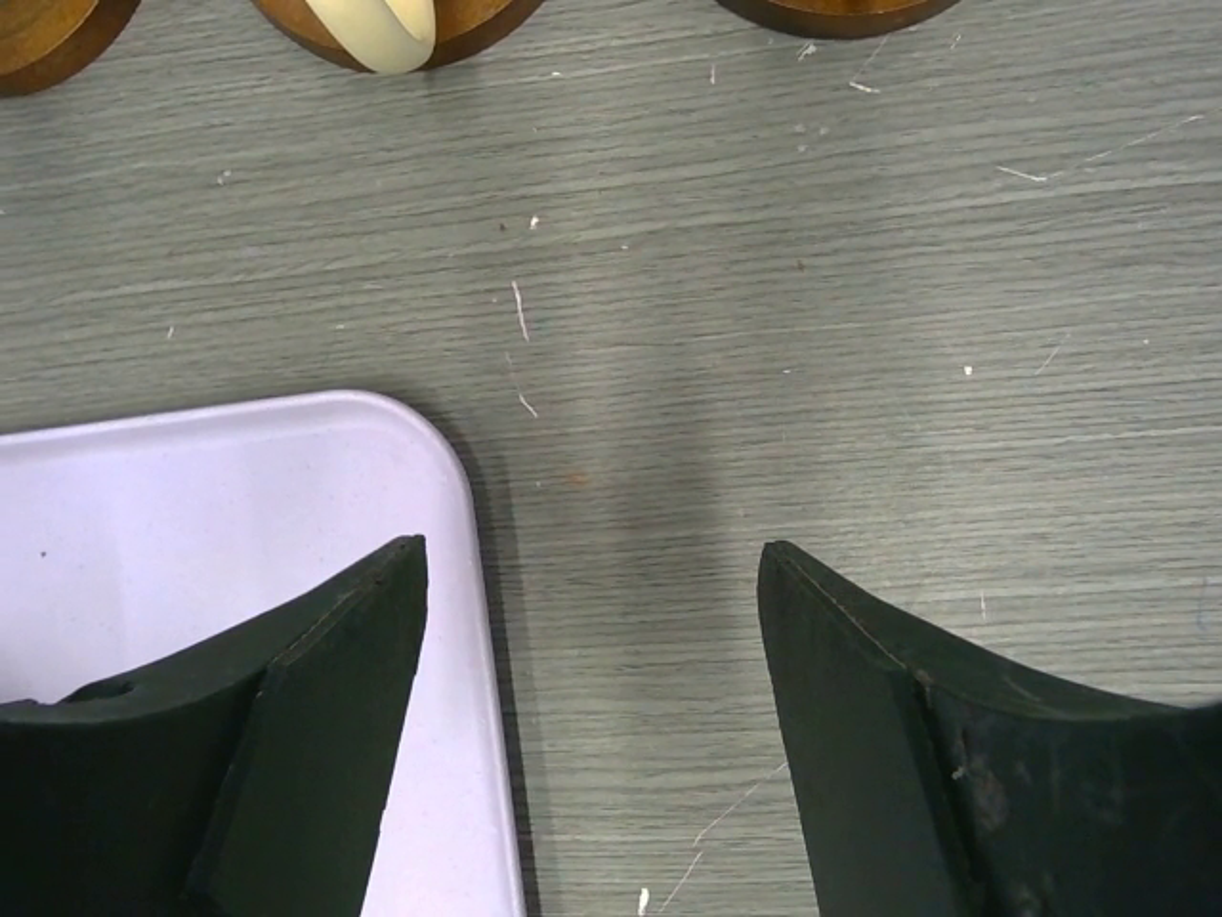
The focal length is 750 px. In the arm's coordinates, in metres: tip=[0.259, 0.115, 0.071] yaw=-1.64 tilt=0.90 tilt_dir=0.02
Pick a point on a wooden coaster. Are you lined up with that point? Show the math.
Wooden coaster: at (52, 39)
Going straight down, the gripper lands at: (618, 535)
Gap right in the picture ≈ -0.158 m
Gap up in the picture ≈ 0.140 m
Picture right, in the arm's axes = (cos(yaw), sin(yaw)) = (cos(-1.64), sin(-1.64)) = (-0.069, -0.998)
Picture up, in the arm's axes = (-sin(yaw), cos(yaw)) = (0.998, -0.069)
Move = gap right × picture right + gap up × picture up = -0.158 × (-0.069, -0.998) + 0.140 × (0.998, -0.069) = (0.151, 0.148) m
New position = tip + move = (0.259, 0.115) + (0.151, 0.148) = (0.410, 0.263) m
Distance to move = √(0.151² + 0.148²) = 0.211 m
Lined up (within 0.02 m)? 0.211 ≥ 0.02, so no
